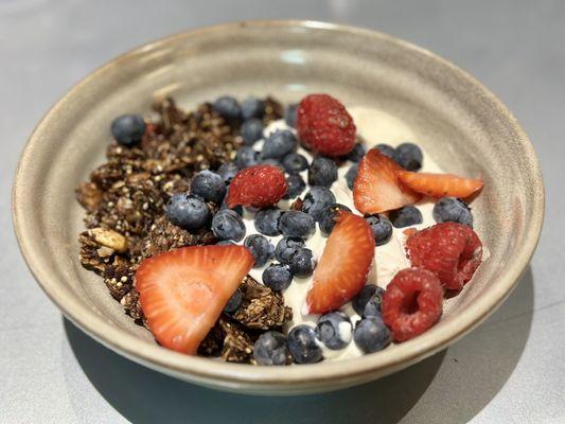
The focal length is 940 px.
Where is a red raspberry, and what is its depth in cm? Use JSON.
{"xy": [446, 252], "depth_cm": 29.7}
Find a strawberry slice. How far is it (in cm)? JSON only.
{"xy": [189, 290], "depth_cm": 29.1}
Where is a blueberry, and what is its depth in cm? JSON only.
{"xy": [188, 211], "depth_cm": 31.6}
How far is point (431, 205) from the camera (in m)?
0.333
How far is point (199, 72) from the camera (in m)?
0.386
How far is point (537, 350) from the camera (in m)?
0.324
